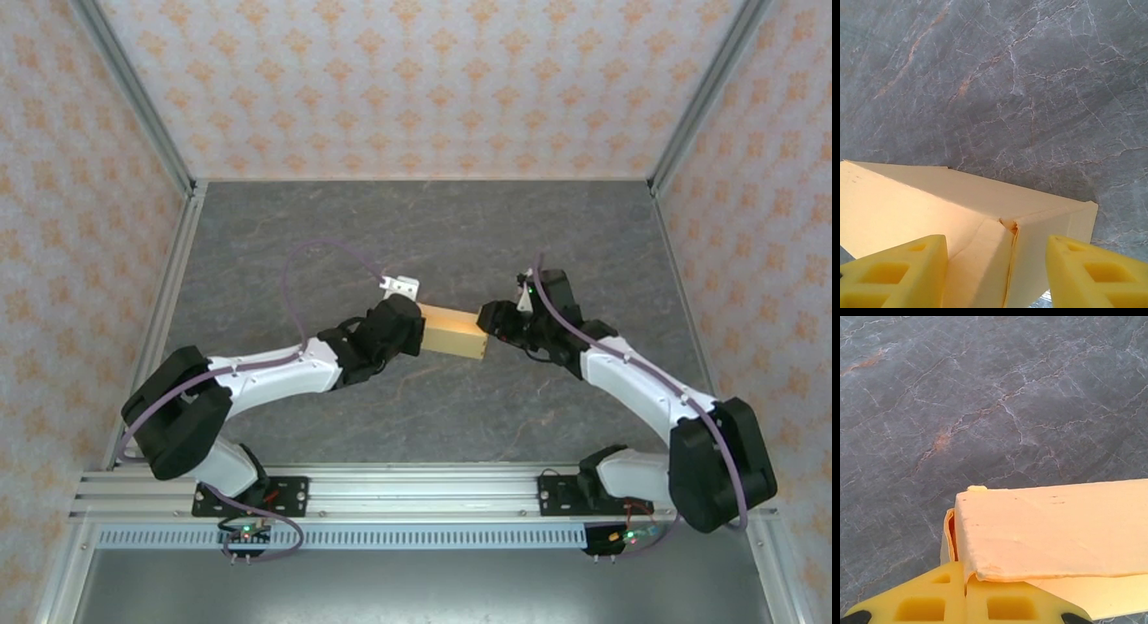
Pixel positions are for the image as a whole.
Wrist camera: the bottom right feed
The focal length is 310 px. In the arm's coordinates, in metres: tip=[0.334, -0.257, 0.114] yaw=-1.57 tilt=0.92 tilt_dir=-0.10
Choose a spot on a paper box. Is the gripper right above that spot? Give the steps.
Paper box: pixel (1089, 528)
Where the gripper would land: (965, 579)
Error right in the image ≈ 0.037 m
Error up in the image ≈ 0.013 m
Image right, in the arm's axes = (cos(yaw), sin(yaw)) = (cos(-1.57), sin(-1.57)) = (0.001, -1.000)
Image up, in the arm's axes = (-sin(yaw), cos(yaw)) = (1.000, 0.001)
Move = error right * image right + error up * image up = 0.037 * (0.001, -1.000) + 0.013 * (1.000, 0.001) = (0.013, -0.037) m
Target = tip + move = (0.334, -0.257) + (0.013, -0.037) = (0.347, -0.294) m
Length of the move = sqrt(0.013^2 + (-0.037)^2) = 0.039 m
Lined up (within 0.02 m)? 0.039 >= 0.02, so no
